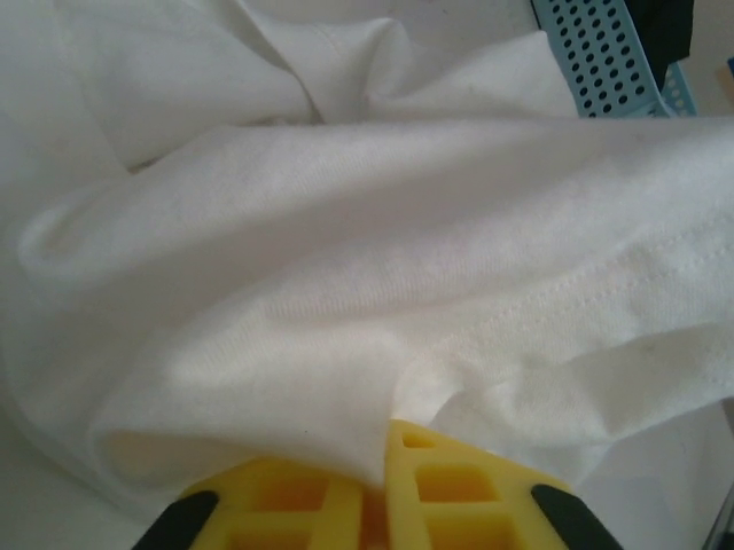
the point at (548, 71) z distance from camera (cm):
16.2
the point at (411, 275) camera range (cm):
7.8
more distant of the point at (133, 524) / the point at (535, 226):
point at (133, 524)
